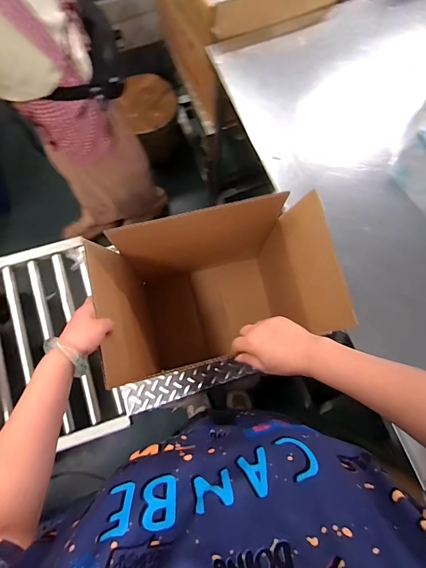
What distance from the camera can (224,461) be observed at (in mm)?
341

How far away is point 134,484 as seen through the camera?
1.090 ft

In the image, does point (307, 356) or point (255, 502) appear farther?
point (307, 356)

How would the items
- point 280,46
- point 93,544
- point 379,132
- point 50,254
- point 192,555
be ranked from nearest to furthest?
point 192,555 → point 93,544 → point 280,46 → point 379,132 → point 50,254

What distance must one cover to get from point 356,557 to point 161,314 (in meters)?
0.872

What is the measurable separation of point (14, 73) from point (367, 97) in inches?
34.08

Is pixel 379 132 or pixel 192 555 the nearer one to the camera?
pixel 192 555

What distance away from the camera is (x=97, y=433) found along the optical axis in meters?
1.022

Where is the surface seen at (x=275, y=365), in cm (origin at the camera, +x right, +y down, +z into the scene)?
(9.0, 11.6, 51.0)

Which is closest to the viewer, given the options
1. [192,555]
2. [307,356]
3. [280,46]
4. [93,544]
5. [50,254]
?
[192,555]

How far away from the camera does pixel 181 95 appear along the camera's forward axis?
1.721 meters

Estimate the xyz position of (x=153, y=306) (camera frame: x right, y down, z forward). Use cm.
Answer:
(-17.5, 6.7, 105.9)

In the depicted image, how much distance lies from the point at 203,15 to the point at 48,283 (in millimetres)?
873

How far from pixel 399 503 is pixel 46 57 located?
0.842 m

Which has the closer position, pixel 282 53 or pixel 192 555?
pixel 192 555

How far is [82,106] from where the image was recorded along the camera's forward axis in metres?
0.818

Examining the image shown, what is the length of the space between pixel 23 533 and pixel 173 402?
0.643 m

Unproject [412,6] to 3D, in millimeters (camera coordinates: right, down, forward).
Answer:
(540, -749, 967)

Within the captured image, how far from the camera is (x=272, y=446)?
0.331 metres

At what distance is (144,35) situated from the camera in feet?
4.773

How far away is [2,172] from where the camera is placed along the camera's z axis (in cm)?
164.1

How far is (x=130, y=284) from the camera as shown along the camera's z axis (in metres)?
1.043

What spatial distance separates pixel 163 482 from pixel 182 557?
8.8 cm
